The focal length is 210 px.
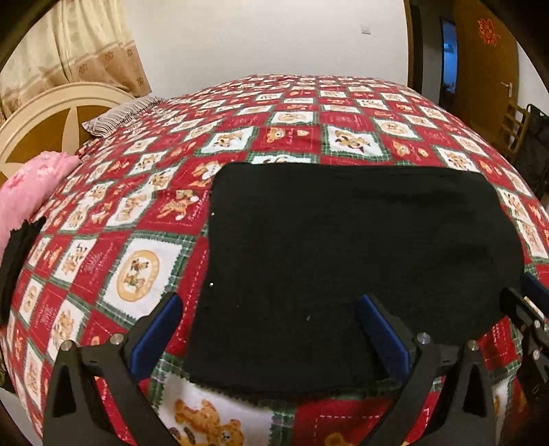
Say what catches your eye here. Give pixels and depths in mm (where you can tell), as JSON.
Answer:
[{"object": "striped pillow", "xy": [120, 115], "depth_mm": 928}, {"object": "black pants", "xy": [350, 240], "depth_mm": 117}, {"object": "cream headboard", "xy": [51, 117]}, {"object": "pink pillow", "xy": [31, 189]}, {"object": "red patterned bedspread", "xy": [137, 271], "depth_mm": 164}]

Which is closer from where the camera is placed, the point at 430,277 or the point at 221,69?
the point at 430,277

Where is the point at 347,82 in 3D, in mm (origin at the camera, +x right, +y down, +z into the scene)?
(344, -661, 693)

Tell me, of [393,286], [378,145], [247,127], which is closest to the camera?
[393,286]

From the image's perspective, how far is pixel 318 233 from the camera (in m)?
0.121

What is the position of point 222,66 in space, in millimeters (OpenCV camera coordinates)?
(-413, -1515, 1413)

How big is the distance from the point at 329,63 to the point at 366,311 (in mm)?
2124

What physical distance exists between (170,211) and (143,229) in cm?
3.7

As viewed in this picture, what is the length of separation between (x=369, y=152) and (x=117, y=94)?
183.5 centimetres

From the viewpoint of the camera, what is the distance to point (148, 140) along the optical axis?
18.15 inches

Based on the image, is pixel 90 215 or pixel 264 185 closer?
pixel 264 185

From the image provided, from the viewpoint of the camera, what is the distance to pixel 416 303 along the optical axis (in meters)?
0.090

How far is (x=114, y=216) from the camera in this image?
0.804ft

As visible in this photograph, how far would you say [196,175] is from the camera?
0.850 feet

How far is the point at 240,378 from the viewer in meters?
0.079

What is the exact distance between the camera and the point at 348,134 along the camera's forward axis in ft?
0.928

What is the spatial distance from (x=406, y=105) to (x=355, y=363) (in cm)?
63.9

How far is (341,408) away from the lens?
8.2cm
